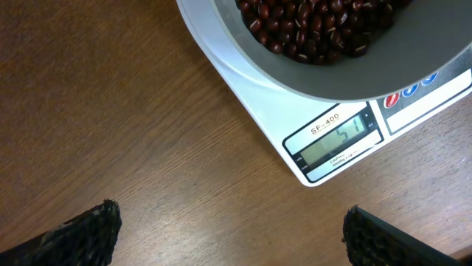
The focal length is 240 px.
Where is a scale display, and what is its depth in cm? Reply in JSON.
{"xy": [351, 128], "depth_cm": 18.1}
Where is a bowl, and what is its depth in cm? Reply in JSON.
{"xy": [428, 37], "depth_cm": 10.6}
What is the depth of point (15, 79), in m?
0.168
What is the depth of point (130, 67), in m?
0.171
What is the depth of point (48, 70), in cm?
16.8
